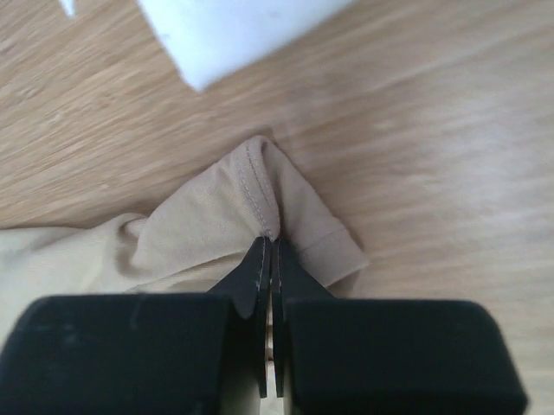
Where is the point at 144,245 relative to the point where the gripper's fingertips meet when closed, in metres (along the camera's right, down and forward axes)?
(-0.065, 0.001, 0.022)

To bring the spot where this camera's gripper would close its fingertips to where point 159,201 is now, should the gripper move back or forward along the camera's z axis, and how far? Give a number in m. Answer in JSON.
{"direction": "forward", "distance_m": 0.021}

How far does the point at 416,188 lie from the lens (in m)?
0.13

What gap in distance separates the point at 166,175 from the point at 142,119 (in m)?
0.03

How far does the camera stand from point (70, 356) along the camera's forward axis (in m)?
0.03

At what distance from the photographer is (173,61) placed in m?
0.14

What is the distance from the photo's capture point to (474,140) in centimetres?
12.1

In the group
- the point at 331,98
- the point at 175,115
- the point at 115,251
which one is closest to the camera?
the point at 331,98

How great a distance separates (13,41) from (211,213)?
130 mm

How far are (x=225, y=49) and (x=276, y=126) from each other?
0.114 feet

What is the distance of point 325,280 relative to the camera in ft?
0.47

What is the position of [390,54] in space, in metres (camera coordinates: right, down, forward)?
(0.040, -0.054, 0.119)

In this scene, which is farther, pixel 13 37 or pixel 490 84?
pixel 13 37

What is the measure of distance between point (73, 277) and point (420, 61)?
0.21 m

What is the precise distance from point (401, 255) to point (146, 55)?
139mm

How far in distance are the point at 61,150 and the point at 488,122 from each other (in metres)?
0.20

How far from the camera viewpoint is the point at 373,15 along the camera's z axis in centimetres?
11.7

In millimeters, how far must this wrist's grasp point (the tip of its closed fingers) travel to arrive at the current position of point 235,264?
25

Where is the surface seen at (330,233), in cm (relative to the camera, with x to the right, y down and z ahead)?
(2.2, 1.1, 14.1)

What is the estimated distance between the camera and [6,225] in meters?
0.21

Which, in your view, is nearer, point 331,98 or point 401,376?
point 401,376

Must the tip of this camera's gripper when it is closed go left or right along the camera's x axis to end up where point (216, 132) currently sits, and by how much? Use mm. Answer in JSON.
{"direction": "left", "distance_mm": 24}

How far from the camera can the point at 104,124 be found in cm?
16.5

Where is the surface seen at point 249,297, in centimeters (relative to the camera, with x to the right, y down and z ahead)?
(-0.7, 2.2, 8.3)

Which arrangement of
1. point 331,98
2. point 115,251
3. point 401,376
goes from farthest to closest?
point 115,251
point 331,98
point 401,376

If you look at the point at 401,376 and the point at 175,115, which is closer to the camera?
the point at 401,376

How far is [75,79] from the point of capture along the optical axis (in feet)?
0.53
